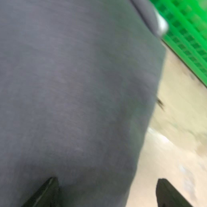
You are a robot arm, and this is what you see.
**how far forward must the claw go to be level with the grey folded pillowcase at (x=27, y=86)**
2.0 cm

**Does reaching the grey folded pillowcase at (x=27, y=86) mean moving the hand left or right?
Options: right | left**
left

